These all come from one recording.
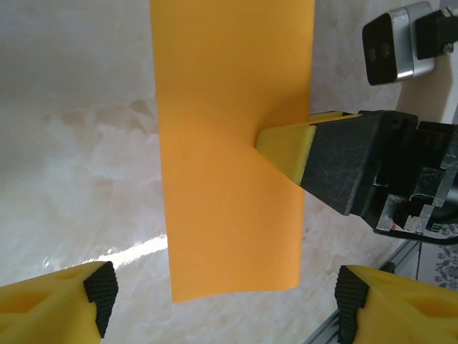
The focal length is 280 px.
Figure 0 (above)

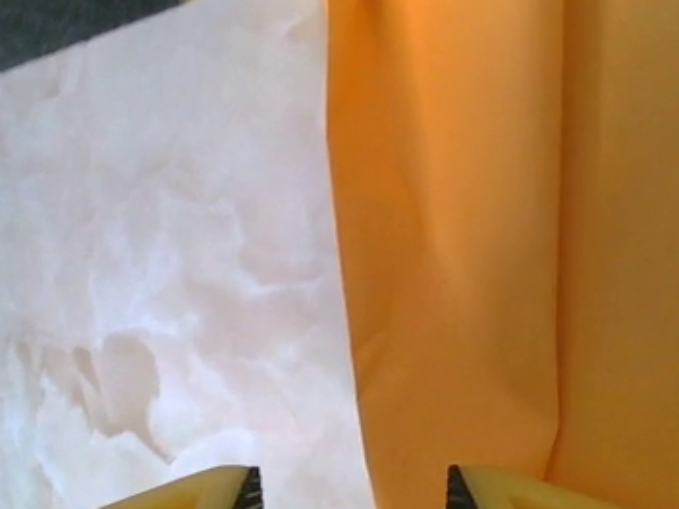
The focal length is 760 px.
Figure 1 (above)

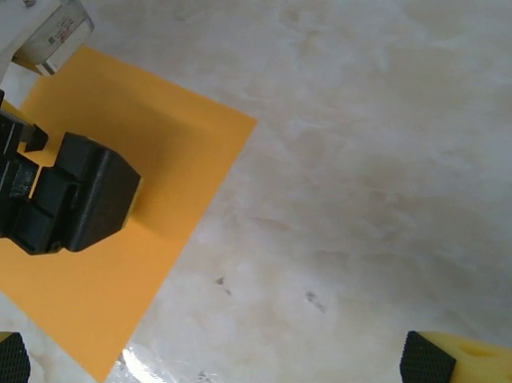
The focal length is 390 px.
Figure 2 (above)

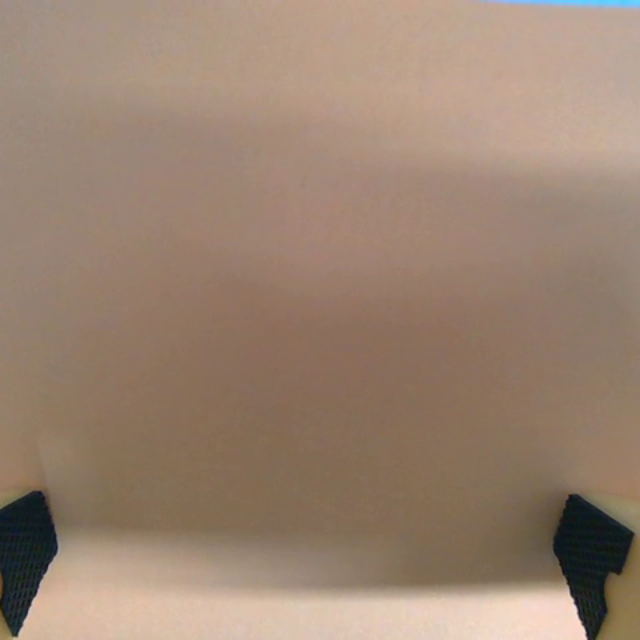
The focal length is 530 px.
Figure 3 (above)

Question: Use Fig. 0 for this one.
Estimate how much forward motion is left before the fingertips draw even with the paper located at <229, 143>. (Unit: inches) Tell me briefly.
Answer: 4.2 in ahead.

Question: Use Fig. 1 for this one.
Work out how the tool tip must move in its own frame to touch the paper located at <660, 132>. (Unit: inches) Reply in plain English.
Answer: Should be 1.4 in to the right, 1.7 in up and 0.6 in forward.

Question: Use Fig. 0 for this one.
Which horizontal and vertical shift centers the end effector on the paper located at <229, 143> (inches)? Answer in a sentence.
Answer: Move 0.1 in to the right and 0.4 in up.

